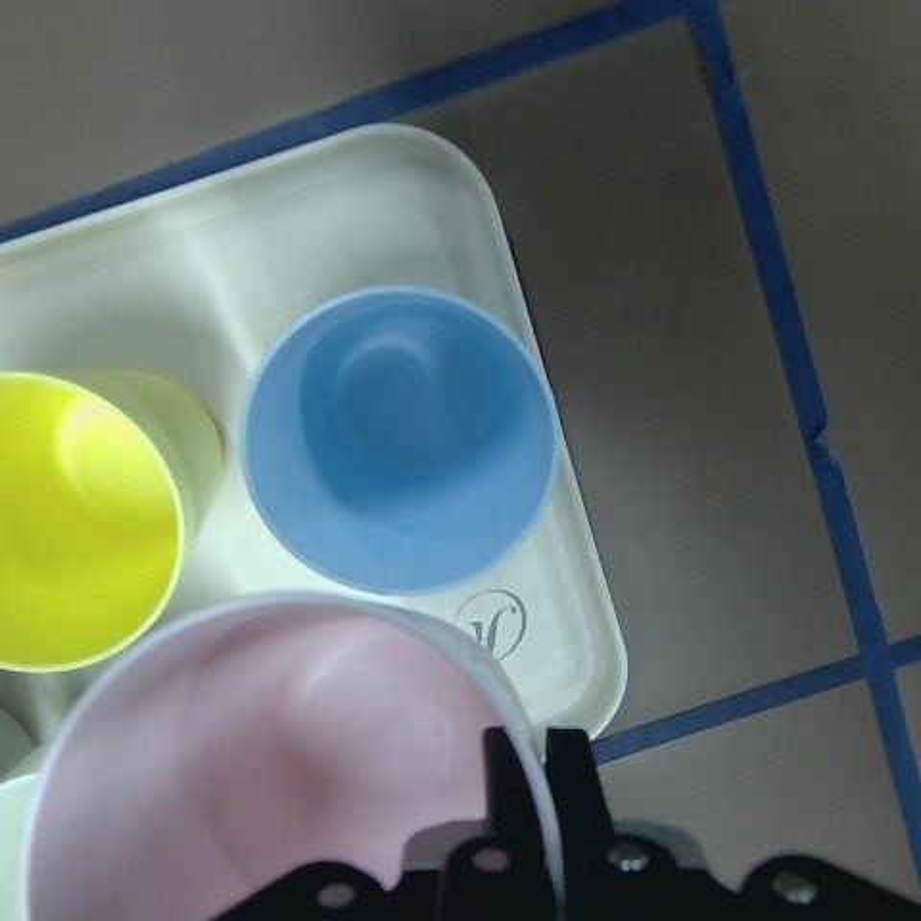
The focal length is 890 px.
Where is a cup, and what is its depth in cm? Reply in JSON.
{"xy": [398, 440], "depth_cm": 28.1}
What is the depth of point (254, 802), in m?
0.191
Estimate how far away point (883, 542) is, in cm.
30.5
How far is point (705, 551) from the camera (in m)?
0.303
